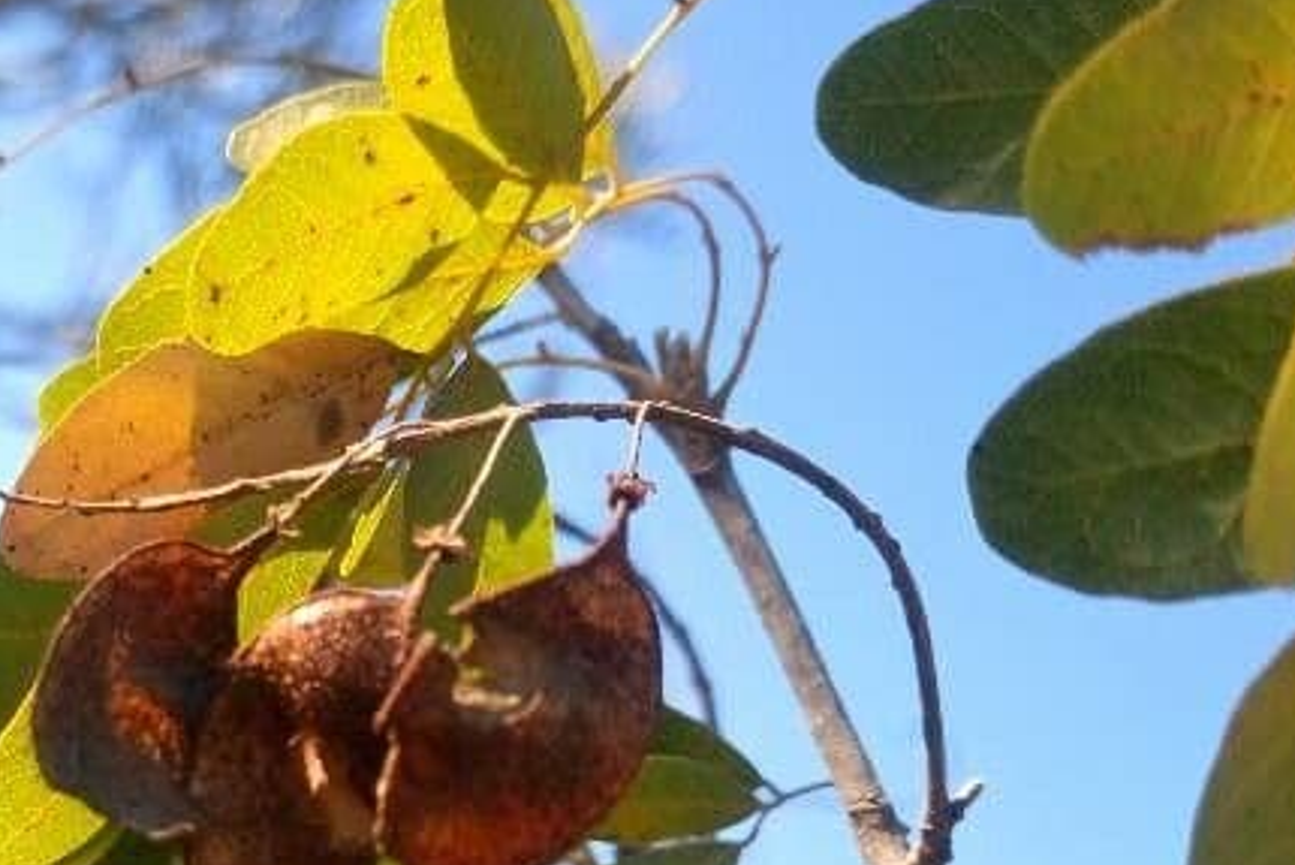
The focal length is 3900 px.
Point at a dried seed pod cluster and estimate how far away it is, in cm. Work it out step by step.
Location: (347, 721)
Edges: (34, 730), (658, 715)
Span in the image = √((658 − 34)² + (730 − 715)²) = 624 px
Physical span ≈ 5.6 cm
Depth = focal length × physical span ÷ span in the image = 3900 × 5.6 ÷ 624 = 35.0 cm
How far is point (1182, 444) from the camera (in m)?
0.330
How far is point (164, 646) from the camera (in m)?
0.351
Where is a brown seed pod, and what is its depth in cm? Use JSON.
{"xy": [522, 721], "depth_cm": 34.2}
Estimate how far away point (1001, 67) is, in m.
0.349
